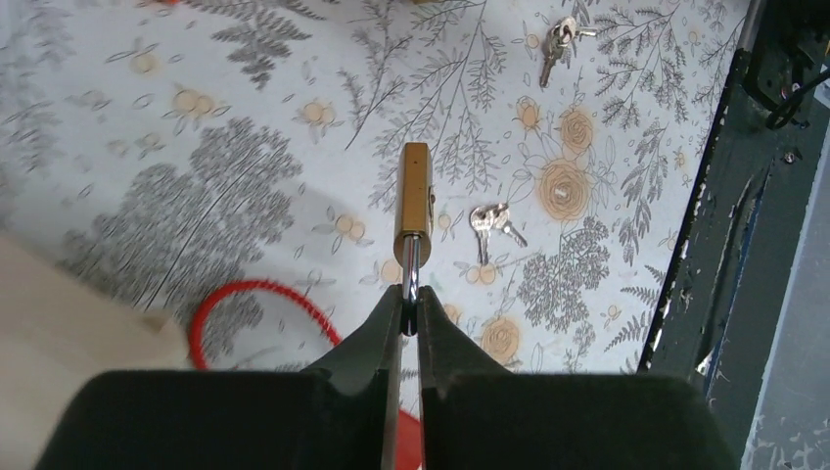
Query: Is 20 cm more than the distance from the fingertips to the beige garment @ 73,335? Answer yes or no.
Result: yes
